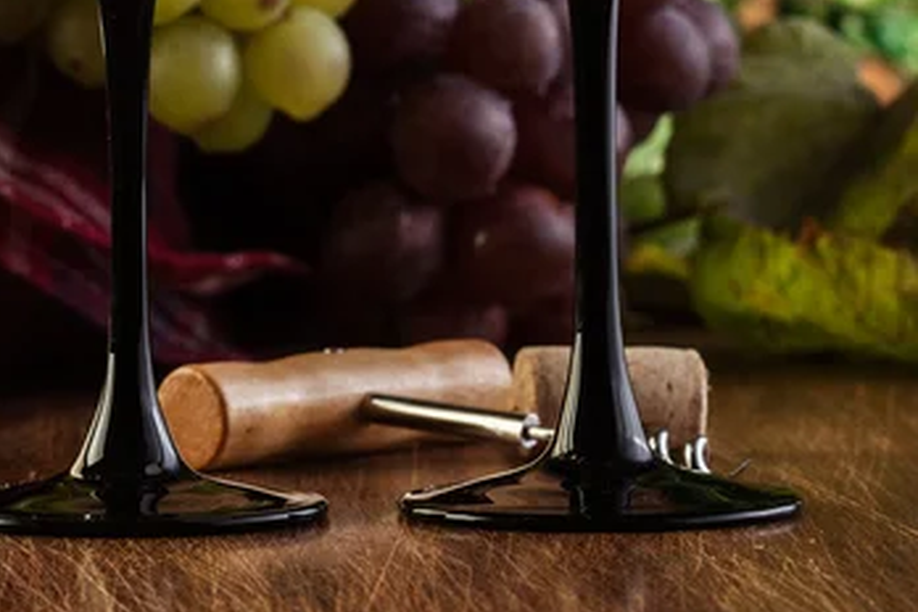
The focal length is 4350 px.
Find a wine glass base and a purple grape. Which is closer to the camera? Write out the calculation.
Wine glass base: pixel (125, 510), depth ~ 70.3 cm
Purple grape: pixel (375, 259), depth ~ 88.5 cm
Compare the depths: 70.3 < 88.5
Closer: wine glass base
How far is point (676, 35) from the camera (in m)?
0.92
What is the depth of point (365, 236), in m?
0.89
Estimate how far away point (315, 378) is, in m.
0.78
